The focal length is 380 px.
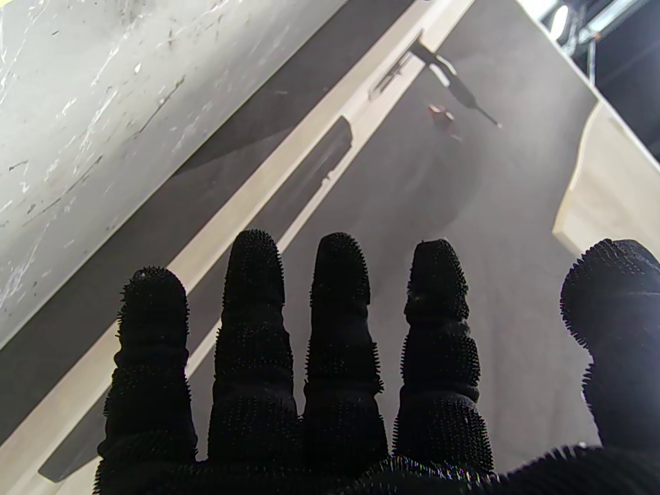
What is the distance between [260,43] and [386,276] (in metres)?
0.360

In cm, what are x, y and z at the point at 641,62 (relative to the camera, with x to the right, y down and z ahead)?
(285.7, -169.1, 335.0)

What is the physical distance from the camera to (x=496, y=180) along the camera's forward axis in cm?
75.6

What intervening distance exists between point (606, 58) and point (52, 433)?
4.855 m

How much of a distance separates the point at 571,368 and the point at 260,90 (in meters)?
0.723

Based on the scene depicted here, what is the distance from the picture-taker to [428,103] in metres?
0.751

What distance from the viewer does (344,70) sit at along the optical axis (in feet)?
2.237

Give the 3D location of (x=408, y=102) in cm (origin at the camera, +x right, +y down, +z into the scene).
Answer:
(15.3, -27.9, 72.6)

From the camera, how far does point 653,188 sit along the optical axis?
1.043 meters

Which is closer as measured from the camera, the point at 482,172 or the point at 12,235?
the point at 12,235

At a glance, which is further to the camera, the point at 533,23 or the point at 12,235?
the point at 533,23

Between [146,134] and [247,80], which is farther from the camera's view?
[247,80]

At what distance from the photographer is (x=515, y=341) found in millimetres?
638

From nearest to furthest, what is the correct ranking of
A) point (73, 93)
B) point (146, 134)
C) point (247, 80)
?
point (73, 93), point (146, 134), point (247, 80)

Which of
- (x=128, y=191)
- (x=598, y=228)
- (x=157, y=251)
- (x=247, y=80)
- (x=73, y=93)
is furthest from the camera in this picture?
(x=598, y=228)

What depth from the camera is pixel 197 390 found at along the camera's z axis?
0.423 meters

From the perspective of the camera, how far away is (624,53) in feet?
11.383

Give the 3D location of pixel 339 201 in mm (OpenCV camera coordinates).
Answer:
(16, -72, 587)

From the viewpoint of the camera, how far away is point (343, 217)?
0.580 metres

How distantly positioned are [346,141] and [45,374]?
0.503m

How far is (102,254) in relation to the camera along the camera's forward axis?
424 mm

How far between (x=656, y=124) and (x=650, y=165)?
118.98 inches

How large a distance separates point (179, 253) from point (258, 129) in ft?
0.732
